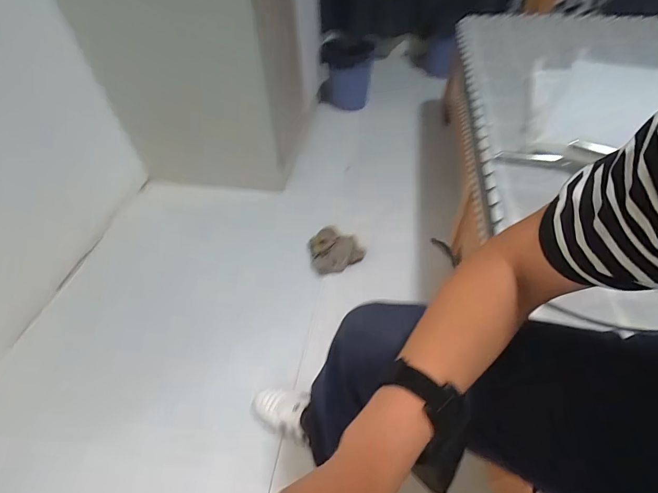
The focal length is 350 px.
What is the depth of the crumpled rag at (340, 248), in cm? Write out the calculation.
Endpoints: (310, 265), (357, 239)
Physical size ≈ 16.7 cm
Size in the image = √((357 − 310)² + (265 − 239)²) = 54 px
Distance from the camera = focal length × physical size / size in the image = 350 × 16.7 / 54 = 108.2 cm
